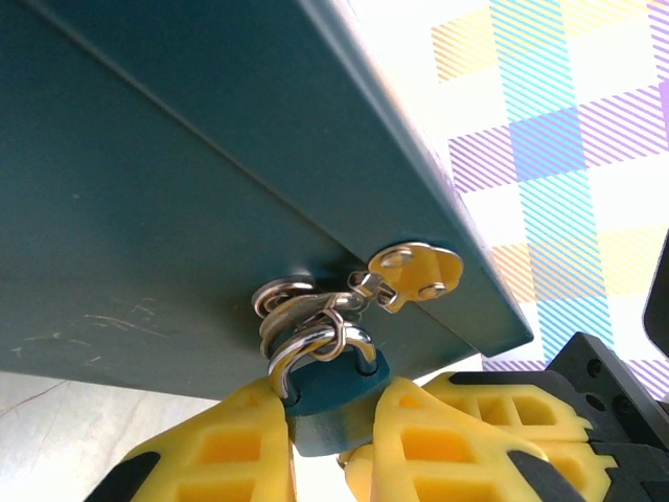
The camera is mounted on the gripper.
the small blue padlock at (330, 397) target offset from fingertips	0 mm left, 11 mm up, 8 mm back
